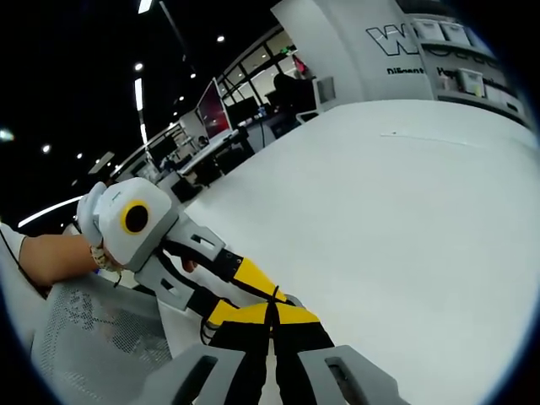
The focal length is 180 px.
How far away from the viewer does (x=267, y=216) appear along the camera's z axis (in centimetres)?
28.8

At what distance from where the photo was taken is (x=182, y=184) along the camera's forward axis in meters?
3.051

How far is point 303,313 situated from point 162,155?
11.635 ft

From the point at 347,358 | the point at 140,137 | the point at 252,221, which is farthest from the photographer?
the point at 140,137

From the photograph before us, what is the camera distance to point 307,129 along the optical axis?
0.657m

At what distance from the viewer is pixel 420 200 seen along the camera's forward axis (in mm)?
167

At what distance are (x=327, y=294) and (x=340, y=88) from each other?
208.3 centimetres

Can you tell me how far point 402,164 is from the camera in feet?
0.764

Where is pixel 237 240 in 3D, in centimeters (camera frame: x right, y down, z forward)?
(-5.4, 4.0, 27.3)

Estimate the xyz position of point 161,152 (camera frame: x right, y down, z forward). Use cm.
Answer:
(-205.0, -115.7, 270.9)

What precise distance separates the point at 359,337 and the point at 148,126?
5223 mm

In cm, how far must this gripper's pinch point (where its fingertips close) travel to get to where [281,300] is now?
1.6

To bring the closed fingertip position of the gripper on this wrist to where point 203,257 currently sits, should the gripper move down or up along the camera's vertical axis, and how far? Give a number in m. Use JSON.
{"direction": "up", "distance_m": 0.023}

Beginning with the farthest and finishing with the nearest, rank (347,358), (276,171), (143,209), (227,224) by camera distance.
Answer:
(276,171), (227,224), (143,209), (347,358)

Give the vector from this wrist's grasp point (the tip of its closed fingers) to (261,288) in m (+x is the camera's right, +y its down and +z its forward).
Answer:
(-0.012, -0.001, 0.011)

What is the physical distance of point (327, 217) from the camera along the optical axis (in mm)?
225

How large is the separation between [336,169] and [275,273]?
0.225m

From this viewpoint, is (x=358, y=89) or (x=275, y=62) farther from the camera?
(x=275, y=62)

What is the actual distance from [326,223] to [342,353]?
179 millimetres

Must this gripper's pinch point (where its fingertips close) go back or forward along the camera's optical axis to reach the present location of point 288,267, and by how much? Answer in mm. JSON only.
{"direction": "forward", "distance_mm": 66}

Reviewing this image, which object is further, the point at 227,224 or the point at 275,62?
the point at 275,62

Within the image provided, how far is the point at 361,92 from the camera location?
4.397ft

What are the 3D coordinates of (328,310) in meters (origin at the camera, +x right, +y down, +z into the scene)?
(0.049, 0.083, 0.133)

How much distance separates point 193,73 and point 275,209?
412.4 centimetres

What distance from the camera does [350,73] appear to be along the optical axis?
1285 millimetres

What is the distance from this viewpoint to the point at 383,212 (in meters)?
0.186

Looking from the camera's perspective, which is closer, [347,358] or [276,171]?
[347,358]
